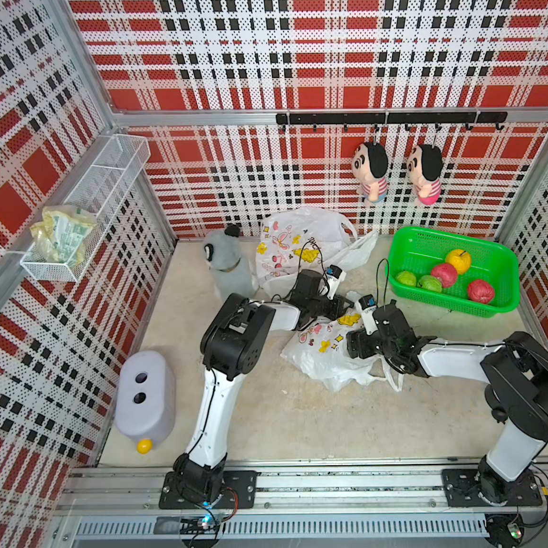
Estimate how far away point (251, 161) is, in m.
1.043
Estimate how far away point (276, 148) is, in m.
1.014
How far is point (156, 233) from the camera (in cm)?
118.2
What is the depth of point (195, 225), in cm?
124.2
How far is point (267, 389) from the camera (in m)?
0.897
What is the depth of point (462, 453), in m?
0.809
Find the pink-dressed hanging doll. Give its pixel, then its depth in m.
(425, 164), 0.940 m
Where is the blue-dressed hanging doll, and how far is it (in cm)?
(370, 161), 92.5 cm
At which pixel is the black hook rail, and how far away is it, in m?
(467, 120), 0.903 m
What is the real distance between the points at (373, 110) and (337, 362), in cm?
65.9
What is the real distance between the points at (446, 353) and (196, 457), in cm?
49.5
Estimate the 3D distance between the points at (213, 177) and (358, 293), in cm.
57.6
